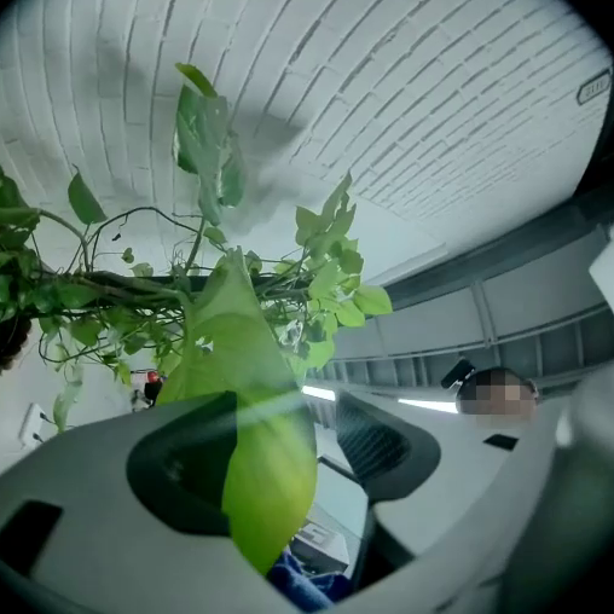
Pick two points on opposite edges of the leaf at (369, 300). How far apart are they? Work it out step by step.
Physical span ≈ 13.0 cm
Endpoints: (354, 300), (389, 300)
Span in the image = 389 - 354 = 35 px
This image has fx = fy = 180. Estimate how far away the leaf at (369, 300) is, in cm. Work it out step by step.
Depth = focal length · physical span / span in the image = 180 · 13.0 / 35 = 66.9 cm
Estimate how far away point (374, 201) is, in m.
0.694
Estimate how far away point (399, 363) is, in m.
2.414
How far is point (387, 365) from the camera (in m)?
2.601
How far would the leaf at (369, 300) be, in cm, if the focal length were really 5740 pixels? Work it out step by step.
Depth = focal length · physical span / span in the image = 5740 · 13.0 / 35 = 2132.0 cm
